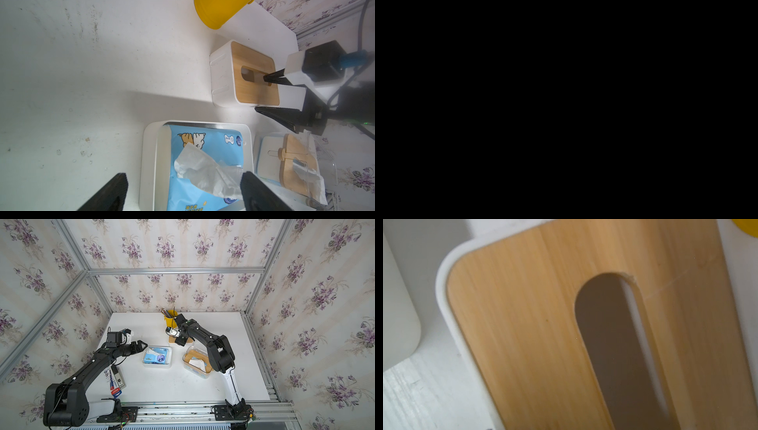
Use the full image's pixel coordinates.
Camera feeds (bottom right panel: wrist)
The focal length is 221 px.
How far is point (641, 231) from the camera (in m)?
0.091
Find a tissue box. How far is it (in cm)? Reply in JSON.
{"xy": [538, 327], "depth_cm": 8.7}
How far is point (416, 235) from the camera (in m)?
0.126
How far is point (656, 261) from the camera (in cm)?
9.3
